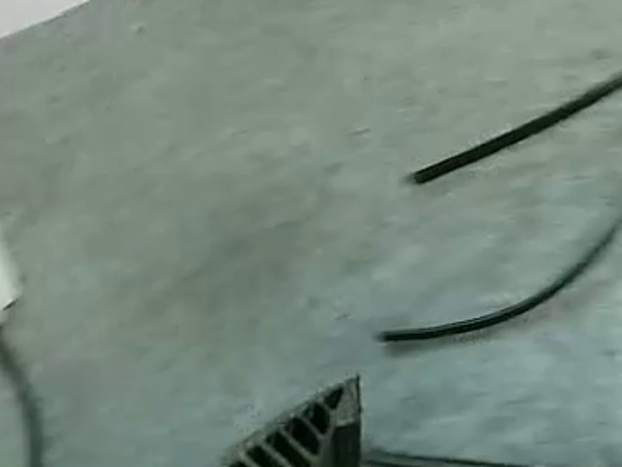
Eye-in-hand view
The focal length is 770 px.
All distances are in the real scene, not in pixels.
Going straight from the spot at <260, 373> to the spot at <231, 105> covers 12.4 centimetres.
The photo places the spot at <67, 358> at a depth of 28.7 centimetres.
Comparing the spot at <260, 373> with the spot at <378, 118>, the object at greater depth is the spot at <378, 118>.
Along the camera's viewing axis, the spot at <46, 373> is 28.7 centimetres out.
